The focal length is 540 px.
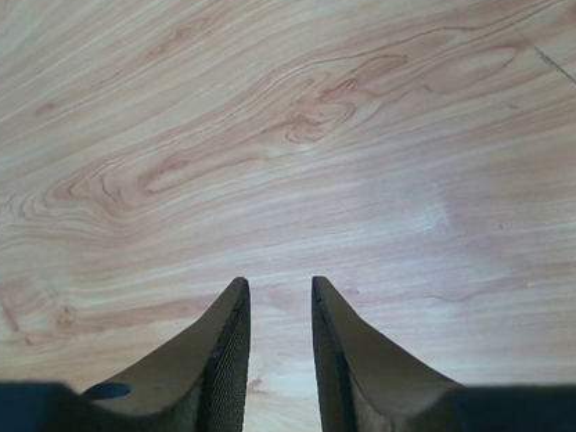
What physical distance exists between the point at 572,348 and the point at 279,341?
6.75 inches

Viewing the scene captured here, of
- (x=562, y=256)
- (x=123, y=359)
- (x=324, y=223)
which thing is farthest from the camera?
(x=123, y=359)

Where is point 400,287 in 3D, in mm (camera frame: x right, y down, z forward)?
(63, 40, 298)

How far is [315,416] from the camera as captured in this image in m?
0.348

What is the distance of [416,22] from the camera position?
0.264 metres

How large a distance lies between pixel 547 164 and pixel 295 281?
6.21 inches

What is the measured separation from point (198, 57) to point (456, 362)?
23.5cm

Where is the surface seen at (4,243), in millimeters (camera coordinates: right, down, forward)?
(-261, 25, 489)

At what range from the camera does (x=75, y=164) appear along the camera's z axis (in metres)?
0.416

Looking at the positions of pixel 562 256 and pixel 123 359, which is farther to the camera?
pixel 123 359

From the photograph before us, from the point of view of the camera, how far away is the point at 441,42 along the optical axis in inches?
10.26

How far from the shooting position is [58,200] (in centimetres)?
43.5

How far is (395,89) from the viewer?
0.908 ft

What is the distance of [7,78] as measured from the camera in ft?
1.433

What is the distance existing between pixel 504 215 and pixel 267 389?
0.196m

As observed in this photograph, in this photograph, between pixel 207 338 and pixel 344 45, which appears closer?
pixel 207 338

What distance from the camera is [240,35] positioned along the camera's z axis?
0.317m

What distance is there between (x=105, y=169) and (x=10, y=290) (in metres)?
0.193

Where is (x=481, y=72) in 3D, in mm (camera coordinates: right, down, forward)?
(92, -68, 254)

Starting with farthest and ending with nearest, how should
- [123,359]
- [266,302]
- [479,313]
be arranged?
1. [123,359]
2. [266,302]
3. [479,313]

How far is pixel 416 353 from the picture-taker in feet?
0.991

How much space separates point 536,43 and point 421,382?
21.1 cm
